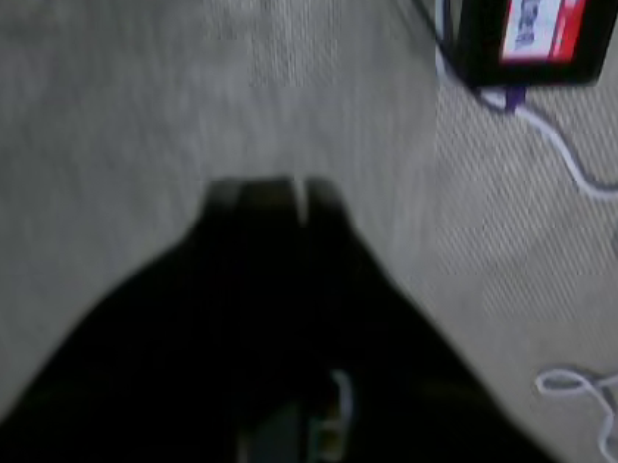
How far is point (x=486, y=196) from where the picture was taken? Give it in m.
~0.814 m
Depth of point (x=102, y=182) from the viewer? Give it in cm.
~77.1 cm
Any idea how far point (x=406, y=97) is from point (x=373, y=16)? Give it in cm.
~8.8 cm
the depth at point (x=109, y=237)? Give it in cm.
~81.8 cm
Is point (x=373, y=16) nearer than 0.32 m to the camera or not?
No
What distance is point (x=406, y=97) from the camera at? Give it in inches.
~28.4 in
